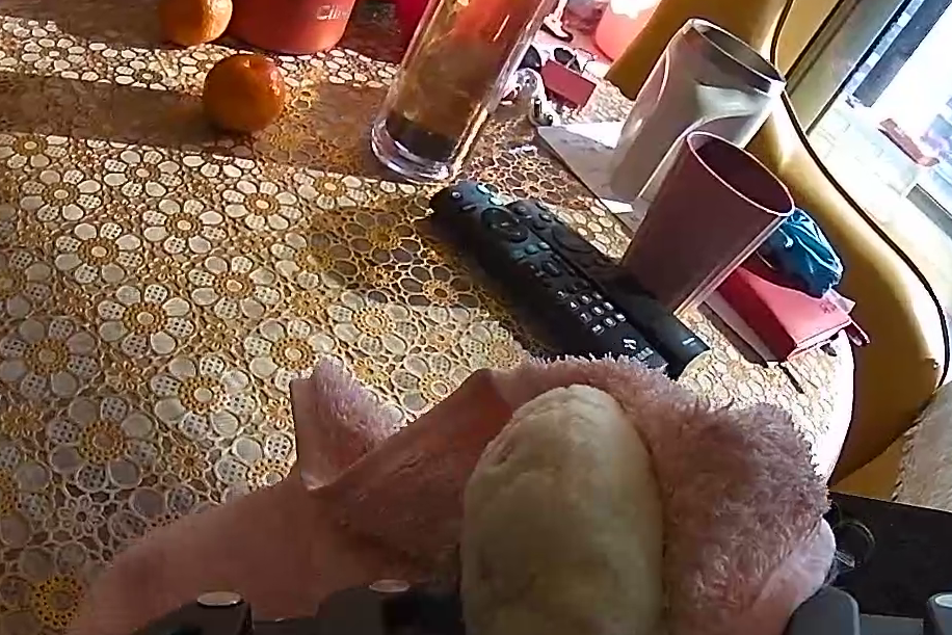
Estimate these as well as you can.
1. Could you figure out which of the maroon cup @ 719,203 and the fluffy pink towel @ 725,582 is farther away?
the maroon cup
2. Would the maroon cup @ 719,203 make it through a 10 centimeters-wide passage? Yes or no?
yes
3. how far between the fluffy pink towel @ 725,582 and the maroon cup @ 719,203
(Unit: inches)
14.2 inches
